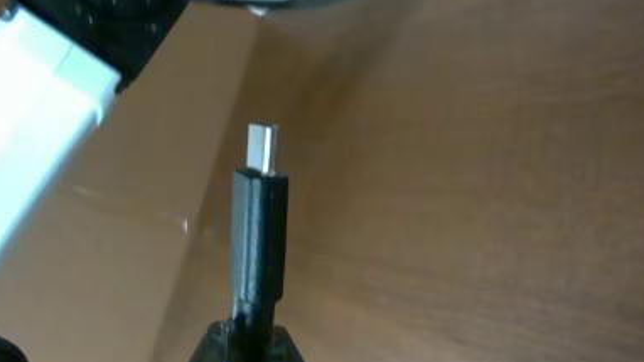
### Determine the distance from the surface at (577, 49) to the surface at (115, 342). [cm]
About 84.1 cm, straight-line.

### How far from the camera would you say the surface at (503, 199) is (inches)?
It's 15.4 in away.

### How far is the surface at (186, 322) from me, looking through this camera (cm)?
I'd say 84.2 cm.

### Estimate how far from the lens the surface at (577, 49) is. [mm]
Somewhere near 377 mm.

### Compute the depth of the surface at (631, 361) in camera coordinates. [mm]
I'd say 291 mm.

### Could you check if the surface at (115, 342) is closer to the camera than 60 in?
Yes.

